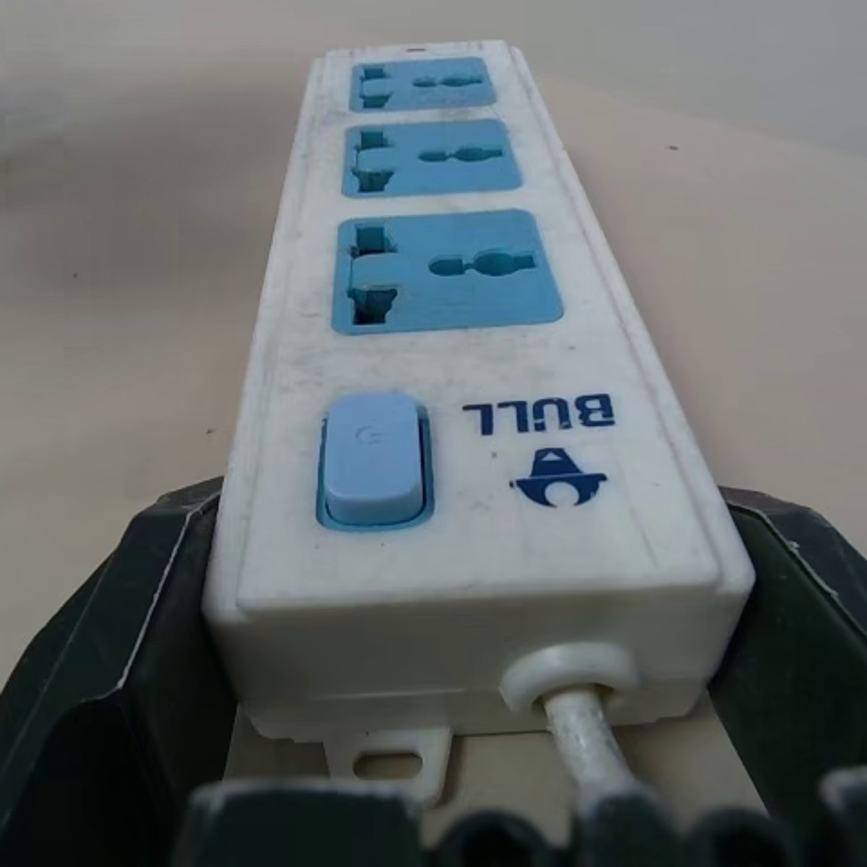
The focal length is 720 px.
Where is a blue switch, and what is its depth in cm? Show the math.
Position in the image: (371, 459)
Edges: (324, 459), (421, 459)
Span in the image = 421 - 324 = 97 px
Real span ~ 1.0 cm
Distance = focal length * real span / span in the image = 720 * 1.0 / 97 = 7.4 cm
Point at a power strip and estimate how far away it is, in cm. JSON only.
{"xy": [475, 524], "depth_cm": 7.3}
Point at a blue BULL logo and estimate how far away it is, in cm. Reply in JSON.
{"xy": [551, 468], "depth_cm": 7.8}
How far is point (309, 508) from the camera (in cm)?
7.5
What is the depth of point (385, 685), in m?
0.078
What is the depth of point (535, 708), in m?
0.079
